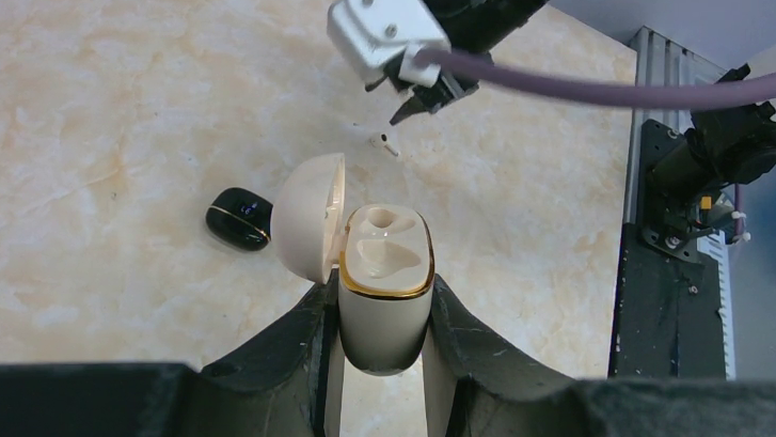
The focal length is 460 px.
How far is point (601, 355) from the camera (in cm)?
41.4
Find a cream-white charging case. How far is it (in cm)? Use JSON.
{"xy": [376, 246], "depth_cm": 11.5}
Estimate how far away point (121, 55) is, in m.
0.419
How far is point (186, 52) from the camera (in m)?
0.441
